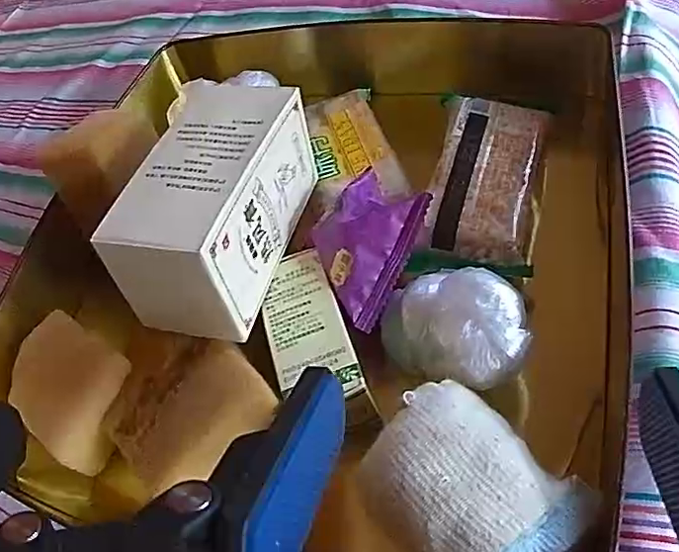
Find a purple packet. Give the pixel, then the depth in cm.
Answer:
(369, 239), 23.8 cm

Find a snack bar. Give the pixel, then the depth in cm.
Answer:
(489, 175), 26.1 cm

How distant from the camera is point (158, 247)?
200mm

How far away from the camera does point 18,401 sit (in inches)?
9.92

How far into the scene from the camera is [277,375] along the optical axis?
24.2 centimetres

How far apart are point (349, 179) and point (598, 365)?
14.5cm

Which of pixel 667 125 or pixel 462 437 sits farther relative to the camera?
pixel 667 125

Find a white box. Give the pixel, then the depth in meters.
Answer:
(206,216), 0.205 meters

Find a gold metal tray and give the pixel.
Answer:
(618, 216)

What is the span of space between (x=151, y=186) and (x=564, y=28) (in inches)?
8.30

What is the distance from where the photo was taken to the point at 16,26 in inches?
23.11

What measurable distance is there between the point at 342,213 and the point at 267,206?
0.034 metres

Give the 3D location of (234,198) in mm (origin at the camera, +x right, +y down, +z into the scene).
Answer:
(-38, -26, 212)

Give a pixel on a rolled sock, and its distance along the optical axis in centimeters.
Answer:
(473, 497), 16.7 centimeters

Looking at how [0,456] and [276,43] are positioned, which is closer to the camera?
[0,456]

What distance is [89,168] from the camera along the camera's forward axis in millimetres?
269

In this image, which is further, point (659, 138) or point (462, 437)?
point (659, 138)

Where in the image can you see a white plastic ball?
[460,325]

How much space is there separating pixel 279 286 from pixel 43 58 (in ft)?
1.411

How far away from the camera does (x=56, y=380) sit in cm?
24.7

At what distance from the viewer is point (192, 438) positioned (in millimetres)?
214

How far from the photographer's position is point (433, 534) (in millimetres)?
166

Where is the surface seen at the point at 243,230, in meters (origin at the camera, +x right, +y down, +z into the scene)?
(-0.035, -0.016, 0.221)
